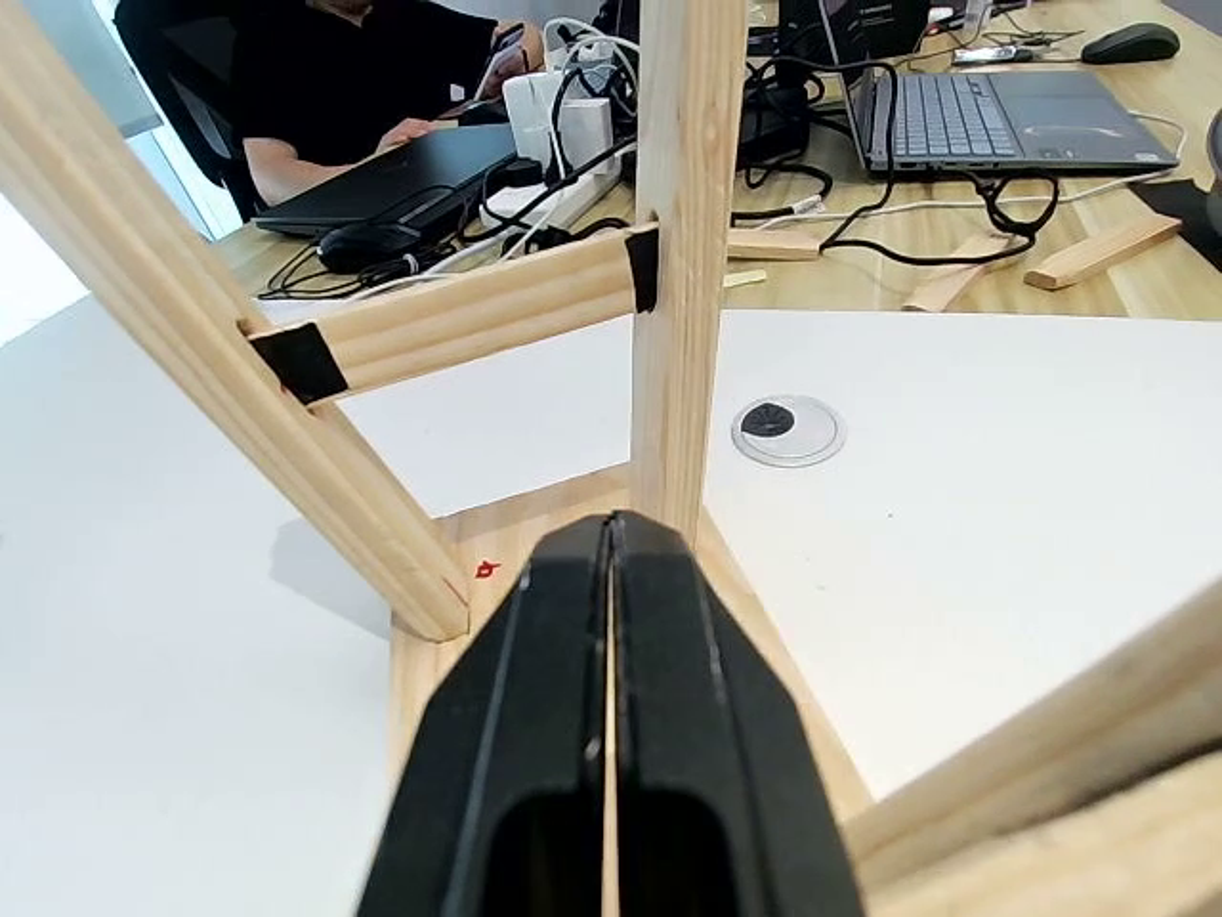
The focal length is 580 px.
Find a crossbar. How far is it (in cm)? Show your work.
Pixel: (480, 308)
Opposite edges: (271, 372), (655, 264)
Apparent size = √((655 − 271)² + (372 − 264)²) = 399 px
Physical size ≈ 11.0 cm
Depth = focal length × physical size / apparent size = 580 × 11.0 / 399 = 16.0 cm
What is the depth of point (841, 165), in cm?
49.5
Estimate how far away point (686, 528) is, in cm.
20.1
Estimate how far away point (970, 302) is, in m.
0.33
